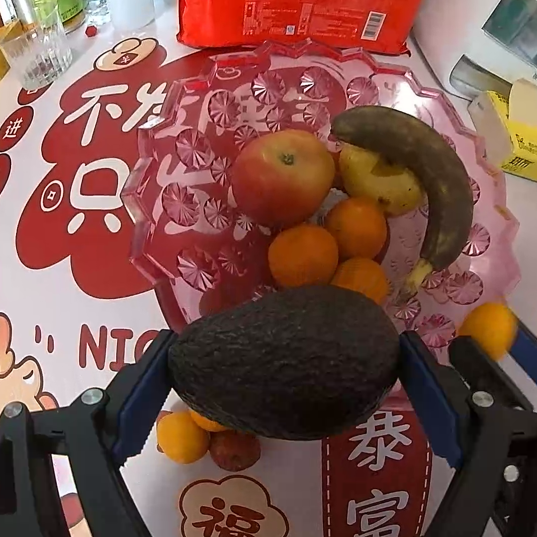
1. After rotating the picture half a turn, is the brown banana on the right or left of the dark avocado?
left
2. Suppose the brown banana gets flicked horizontally so it leaves the picture as soon as possible. Does it go left or right?
right
3. Would it be accurate to say the dark avocado is farther from the camera than the red apple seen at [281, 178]?
no
4. Pulled directly away from the camera, would the brown banana lead the way ahead of the dark avocado?
yes
